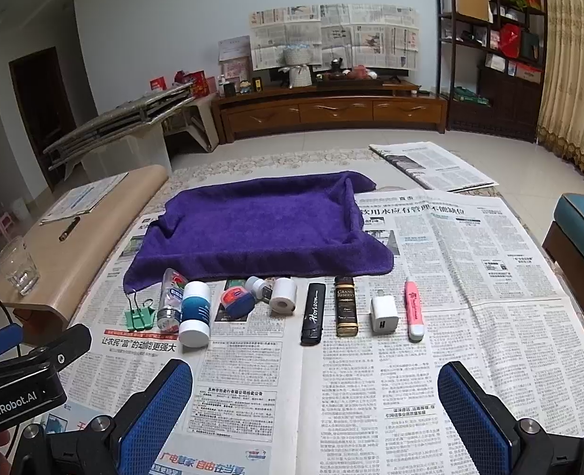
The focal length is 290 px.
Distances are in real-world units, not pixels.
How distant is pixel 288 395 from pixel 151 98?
5.128ft

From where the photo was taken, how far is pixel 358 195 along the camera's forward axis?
1.685 ft

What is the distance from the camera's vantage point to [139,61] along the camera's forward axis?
2146 mm

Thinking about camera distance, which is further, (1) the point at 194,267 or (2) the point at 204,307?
(1) the point at 194,267

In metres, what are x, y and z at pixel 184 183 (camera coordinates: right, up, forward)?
(-0.266, 0.139, 0.679)

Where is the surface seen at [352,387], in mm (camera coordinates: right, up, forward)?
(56, -139, 241)

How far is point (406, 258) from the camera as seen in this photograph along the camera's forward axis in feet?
1.205

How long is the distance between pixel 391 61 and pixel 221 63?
4.654 feet

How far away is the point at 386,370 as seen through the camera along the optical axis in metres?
0.248

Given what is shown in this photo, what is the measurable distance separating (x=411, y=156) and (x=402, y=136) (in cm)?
152.9

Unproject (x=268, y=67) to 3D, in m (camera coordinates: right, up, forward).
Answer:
(-0.206, 1.334, 1.983)

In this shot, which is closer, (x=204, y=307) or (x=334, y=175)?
(x=204, y=307)

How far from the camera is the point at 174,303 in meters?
0.323

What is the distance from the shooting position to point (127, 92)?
2.317 m

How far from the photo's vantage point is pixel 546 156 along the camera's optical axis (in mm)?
1758

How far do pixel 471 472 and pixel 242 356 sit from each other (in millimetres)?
256

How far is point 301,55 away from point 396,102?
0.788 meters

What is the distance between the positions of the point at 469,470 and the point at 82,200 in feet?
3.032

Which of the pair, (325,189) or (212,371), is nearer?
(212,371)

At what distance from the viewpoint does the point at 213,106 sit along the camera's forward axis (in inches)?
81.91

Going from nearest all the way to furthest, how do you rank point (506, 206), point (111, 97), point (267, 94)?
point (506, 206), point (267, 94), point (111, 97)

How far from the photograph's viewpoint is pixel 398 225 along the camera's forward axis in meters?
0.427

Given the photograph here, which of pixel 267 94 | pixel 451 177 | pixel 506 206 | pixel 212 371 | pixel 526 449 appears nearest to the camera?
pixel 526 449
